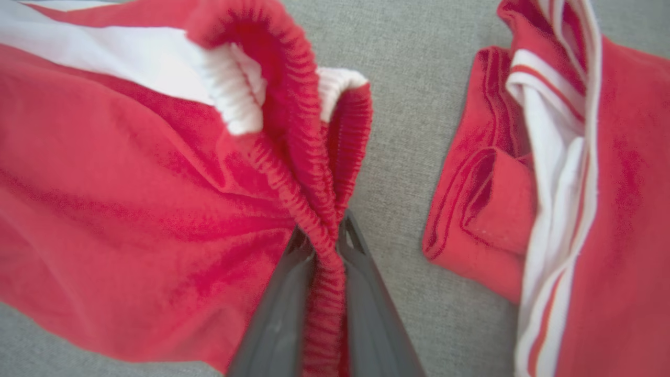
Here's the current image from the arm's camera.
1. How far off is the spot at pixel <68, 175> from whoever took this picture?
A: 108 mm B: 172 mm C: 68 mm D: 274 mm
A
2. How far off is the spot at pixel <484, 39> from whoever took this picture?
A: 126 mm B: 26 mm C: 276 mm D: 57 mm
A
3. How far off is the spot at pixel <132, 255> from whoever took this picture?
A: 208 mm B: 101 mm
B
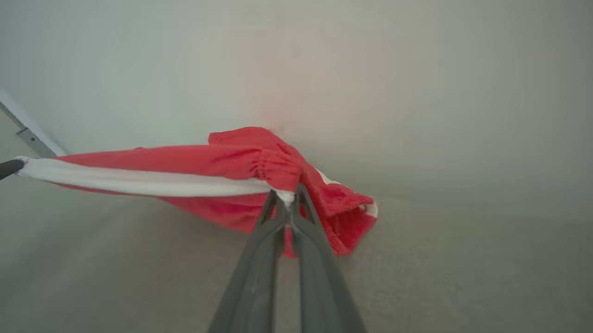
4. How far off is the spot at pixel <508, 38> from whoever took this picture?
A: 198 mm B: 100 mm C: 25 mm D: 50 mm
A
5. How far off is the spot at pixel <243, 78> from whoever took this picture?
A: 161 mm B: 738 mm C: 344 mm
C
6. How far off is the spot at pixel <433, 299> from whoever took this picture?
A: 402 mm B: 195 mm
B
